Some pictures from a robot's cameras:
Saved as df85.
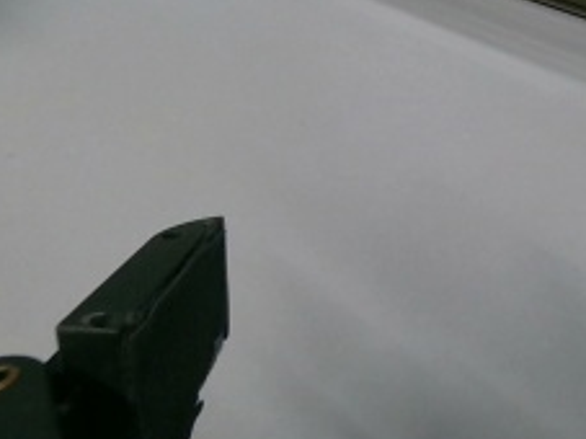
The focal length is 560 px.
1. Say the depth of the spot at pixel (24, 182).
0.207 metres.
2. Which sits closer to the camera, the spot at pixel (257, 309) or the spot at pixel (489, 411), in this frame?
The spot at pixel (489, 411).
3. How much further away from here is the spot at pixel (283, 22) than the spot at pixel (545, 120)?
0.066 metres.
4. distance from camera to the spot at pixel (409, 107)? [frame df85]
0.193 metres.
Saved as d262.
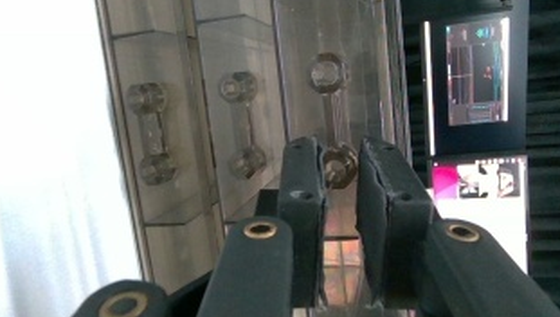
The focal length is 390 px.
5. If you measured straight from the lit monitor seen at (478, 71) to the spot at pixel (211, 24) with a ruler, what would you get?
1.451 metres.
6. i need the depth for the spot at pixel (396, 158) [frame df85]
0.179 metres.
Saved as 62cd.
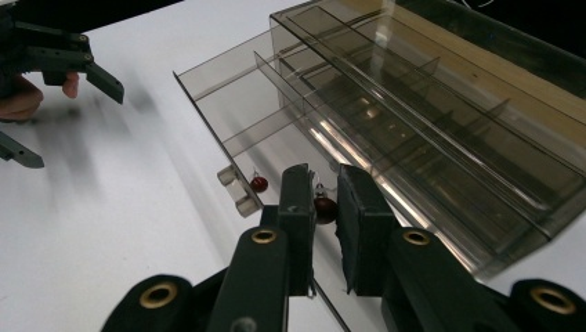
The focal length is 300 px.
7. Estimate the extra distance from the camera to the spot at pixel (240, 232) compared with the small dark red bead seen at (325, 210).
0.148 metres.
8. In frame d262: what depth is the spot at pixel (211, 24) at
0.111 metres.
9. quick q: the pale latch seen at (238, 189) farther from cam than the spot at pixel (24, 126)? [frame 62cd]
No.
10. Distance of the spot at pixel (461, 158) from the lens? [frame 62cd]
0.148 metres.
